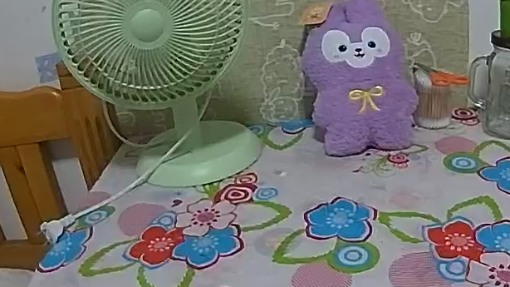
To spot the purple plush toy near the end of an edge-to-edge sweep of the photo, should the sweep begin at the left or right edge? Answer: Left.
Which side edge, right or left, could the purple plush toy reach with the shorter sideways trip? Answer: Right.
